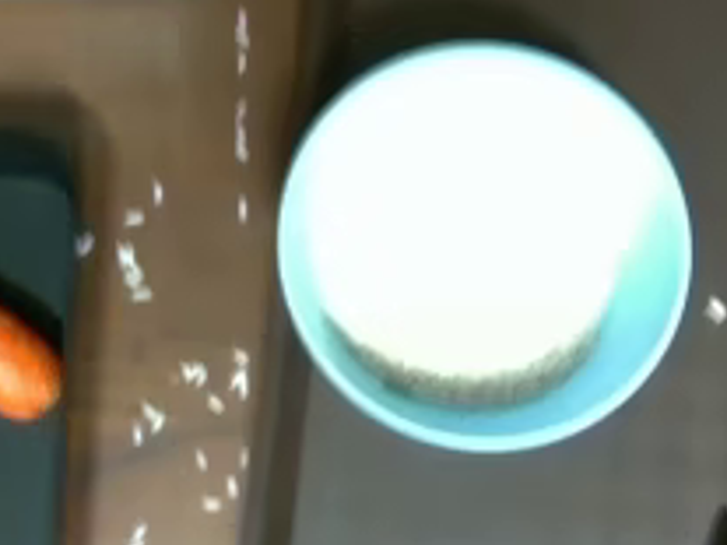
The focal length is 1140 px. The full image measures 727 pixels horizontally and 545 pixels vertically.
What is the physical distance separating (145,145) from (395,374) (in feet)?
0.386

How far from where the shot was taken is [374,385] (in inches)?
14.51

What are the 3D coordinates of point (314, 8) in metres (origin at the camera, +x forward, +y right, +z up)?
(0.405, -0.018, 0.095)

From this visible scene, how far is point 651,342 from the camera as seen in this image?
0.352 meters

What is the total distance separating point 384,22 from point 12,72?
5.35 inches

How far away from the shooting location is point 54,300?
386 mm

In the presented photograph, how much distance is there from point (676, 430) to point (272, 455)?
0.129m

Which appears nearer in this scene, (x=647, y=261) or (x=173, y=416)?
(x=647, y=261)

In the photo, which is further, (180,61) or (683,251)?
(180,61)

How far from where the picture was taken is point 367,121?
0.365m

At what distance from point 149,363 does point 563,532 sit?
144 millimetres

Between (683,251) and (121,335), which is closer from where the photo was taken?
(683,251)

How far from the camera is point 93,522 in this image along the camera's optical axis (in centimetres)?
38.2

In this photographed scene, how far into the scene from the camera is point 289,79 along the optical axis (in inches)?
15.84

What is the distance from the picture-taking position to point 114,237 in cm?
39.4

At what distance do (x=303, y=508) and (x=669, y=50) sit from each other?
197 mm

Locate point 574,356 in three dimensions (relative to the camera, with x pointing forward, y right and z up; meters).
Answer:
(0.376, 0.064, -0.025)

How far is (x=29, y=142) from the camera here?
39.6cm

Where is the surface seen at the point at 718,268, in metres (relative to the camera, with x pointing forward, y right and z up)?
(0.395, 0.113, 0.002)

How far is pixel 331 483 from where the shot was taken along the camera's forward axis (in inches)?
15.11

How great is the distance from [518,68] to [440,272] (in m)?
0.070
